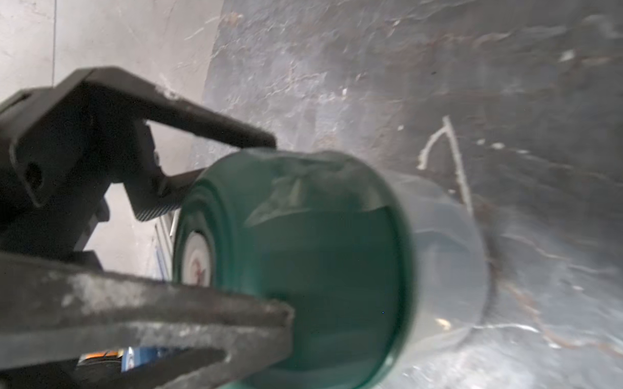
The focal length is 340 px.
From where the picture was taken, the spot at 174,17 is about 0.475m away.
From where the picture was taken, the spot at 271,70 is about 0.309m away.
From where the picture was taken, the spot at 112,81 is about 0.119m away.
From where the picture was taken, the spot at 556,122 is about 0.139m away.
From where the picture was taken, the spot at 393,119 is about 0.198m away.
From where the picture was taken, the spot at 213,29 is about 0.507m away.
